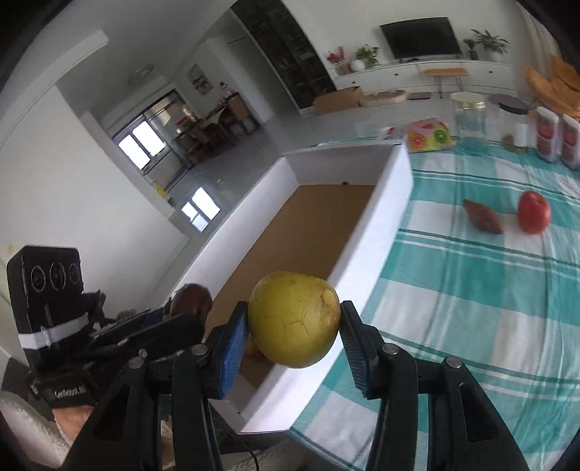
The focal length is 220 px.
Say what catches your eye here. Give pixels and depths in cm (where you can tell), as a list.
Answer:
- red apple [534,217]
- sweet potato [483,220]: 24.3 cm
- yellow-green round fruit [294,319]: 9.1 cm
- checked teal tablecloth [471,290]: 22.6 cm

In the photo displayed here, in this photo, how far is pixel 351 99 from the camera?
84.29 inches

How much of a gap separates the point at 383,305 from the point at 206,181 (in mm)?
3373

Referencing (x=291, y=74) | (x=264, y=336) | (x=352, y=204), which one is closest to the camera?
(x=264, y=336)

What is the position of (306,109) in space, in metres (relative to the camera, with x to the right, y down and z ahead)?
(0.201, -2.121, 2.921)

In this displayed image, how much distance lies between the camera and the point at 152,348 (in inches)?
3.70

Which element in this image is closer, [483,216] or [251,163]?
[483,216]

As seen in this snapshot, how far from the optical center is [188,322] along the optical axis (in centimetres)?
10.6

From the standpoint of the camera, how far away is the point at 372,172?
0.411 m

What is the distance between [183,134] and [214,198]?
9.415ft

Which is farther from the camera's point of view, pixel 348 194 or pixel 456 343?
pixel 348 194

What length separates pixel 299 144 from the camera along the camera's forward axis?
2239mm

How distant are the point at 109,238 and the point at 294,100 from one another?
311.5 centimetres

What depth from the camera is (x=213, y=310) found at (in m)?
0.437

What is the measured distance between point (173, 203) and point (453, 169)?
12.824 feet

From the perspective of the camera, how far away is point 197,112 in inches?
163.36

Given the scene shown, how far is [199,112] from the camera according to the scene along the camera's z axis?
414.3 cm

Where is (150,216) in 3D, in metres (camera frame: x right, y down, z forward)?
(-1.250, -0.291, 1.651)
